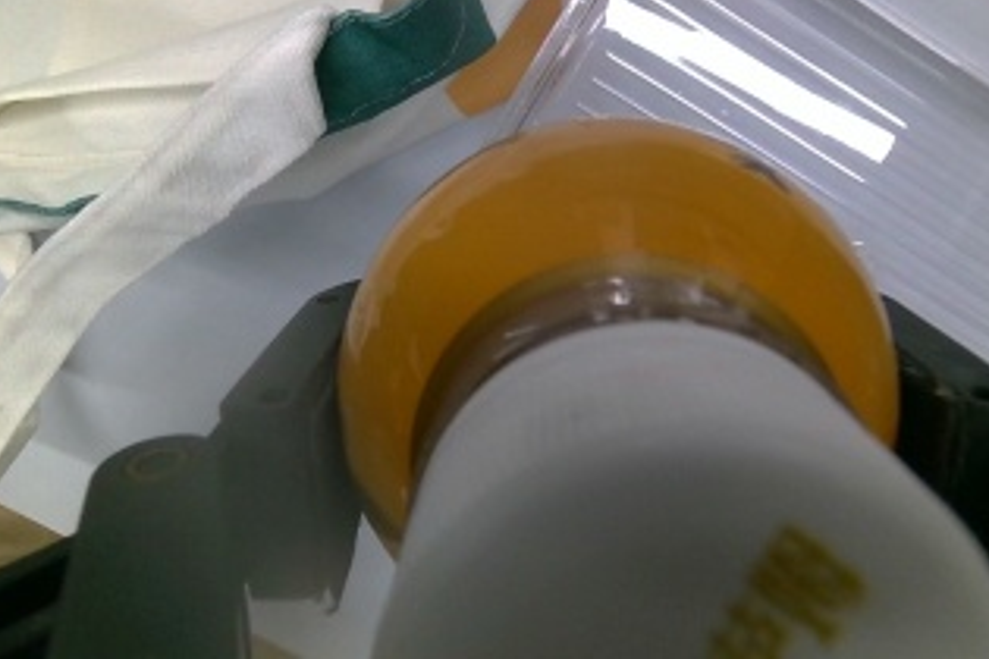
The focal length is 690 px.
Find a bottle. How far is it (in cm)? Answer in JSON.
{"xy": [645, 497], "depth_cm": 4.9}
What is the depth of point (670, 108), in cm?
24.4
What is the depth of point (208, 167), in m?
0.159
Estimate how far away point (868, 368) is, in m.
0.077
